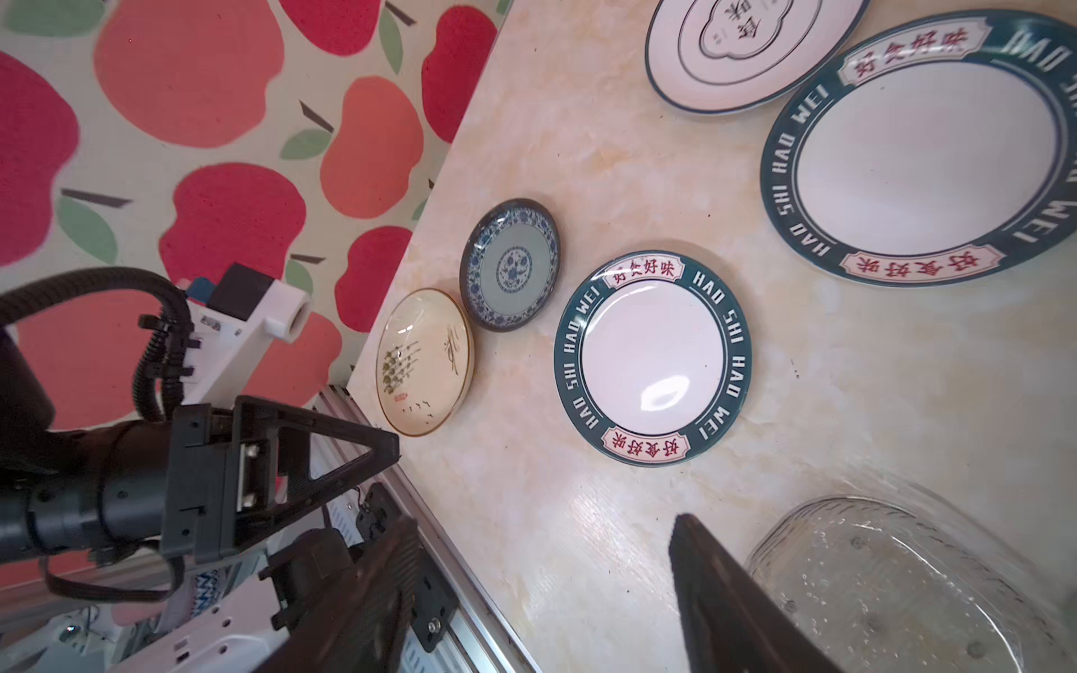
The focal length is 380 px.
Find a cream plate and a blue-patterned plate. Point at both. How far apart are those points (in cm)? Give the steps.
Cream plate: at (424, 370), depth ~ 50.9 cm
Blue-patterned plate: at (510, 262), depth ~ 45.9 cm
Gap across the image ~ 17.7 cm
Depth gap = 50.9 - 45.9 = 5.0 cm
Straight-line distance = sqrt(gap across the image**2 + depth gap**2) = sqrt(17.7**2 + 5.0**2) = 18.4 cm
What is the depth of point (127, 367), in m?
0.47
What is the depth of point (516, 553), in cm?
39.8
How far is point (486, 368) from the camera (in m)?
0.46
